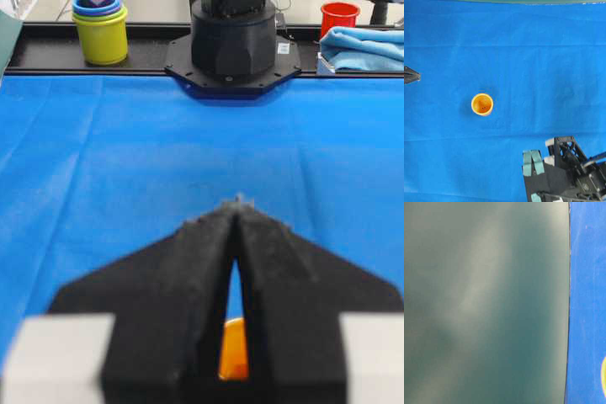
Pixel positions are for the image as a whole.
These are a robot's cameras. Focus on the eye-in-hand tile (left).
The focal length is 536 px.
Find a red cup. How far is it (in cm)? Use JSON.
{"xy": [339, 16], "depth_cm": 93.9}
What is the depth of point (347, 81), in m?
0.848
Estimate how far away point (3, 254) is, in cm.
53.8
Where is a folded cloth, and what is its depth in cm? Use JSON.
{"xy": [372, 46], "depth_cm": 88.2}
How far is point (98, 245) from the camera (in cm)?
55.1
